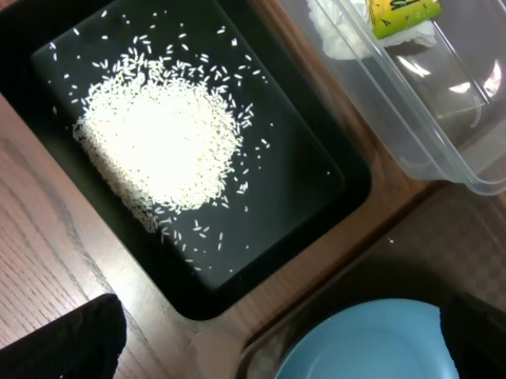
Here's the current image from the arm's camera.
(1) Q: how far are the fingertips from the yellow-green wrapper at 396,15? A rough figure will do.
Solution: Roughly 272 millimetres.
(2) Along the gripper's forward direction, how far do the fingertips have left to the black tray at 310,183? A rough figure will do.
Solution: Roughly 210 millimetres.
(3) Exercise: find the lateral displacement from the fingertips to the black tray at 310,183. A rough figure will do.
Solution: 27 millimetres to the right.
